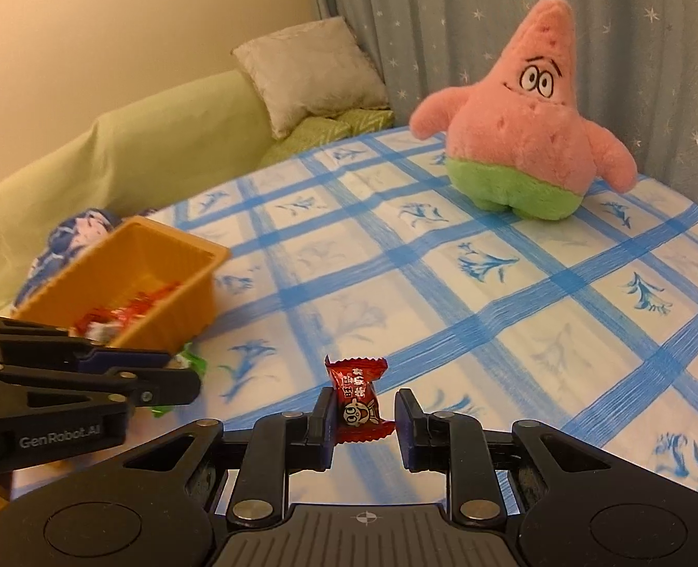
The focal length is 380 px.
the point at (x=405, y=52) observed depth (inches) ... 41
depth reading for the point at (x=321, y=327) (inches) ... 13
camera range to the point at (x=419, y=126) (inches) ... 16
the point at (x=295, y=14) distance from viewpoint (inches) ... 53
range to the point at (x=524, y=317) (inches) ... 11
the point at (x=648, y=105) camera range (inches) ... 18
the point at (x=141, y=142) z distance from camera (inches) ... 45
